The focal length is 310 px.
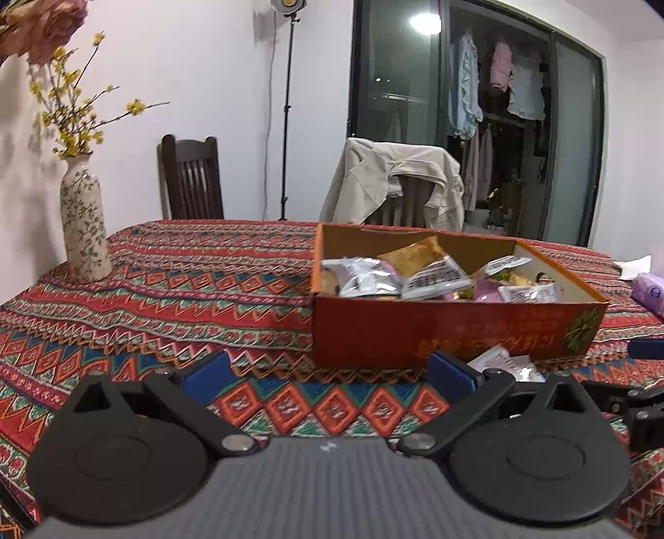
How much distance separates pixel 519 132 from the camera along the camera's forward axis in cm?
307.4

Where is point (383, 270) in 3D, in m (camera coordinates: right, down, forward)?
(0.050, -0.005, 0.286)

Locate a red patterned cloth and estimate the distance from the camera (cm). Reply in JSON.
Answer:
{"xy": [186, 282], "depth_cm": 38.8}

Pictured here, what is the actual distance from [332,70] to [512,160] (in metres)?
2.841

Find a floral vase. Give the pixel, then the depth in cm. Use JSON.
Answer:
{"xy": [83, 219], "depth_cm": 33.1}

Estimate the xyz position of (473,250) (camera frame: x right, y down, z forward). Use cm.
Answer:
(22.4, -4.0, 44.5)

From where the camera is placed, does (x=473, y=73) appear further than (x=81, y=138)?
Yes

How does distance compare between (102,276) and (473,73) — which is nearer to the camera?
(102,276)

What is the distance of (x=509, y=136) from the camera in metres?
3.071

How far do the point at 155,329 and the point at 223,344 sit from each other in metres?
0.081

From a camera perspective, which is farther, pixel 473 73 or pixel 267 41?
pixel 473 73

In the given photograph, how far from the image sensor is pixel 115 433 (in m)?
0.051

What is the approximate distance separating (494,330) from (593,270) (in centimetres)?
59.1

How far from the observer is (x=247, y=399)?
0.214 m

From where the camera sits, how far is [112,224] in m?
0.566

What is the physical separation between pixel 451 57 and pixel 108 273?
2957 millimetres

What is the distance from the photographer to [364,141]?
1159mm

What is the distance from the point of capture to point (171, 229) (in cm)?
63.6

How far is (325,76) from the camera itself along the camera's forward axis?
5.357 feet
